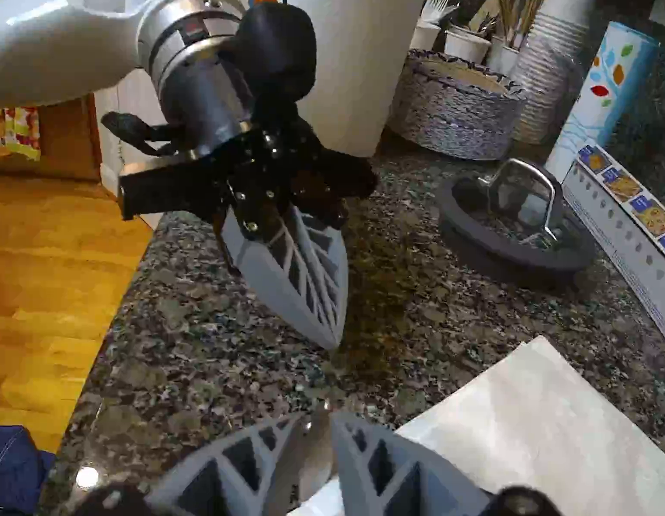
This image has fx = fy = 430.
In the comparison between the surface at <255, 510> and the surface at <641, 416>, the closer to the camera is the surface at <255, 510>.
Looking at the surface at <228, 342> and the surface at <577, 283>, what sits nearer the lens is the surface at <228, 342>.
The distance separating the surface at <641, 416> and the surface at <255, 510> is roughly 0.302 m.
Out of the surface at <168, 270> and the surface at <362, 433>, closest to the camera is the surface at <362, 433>.
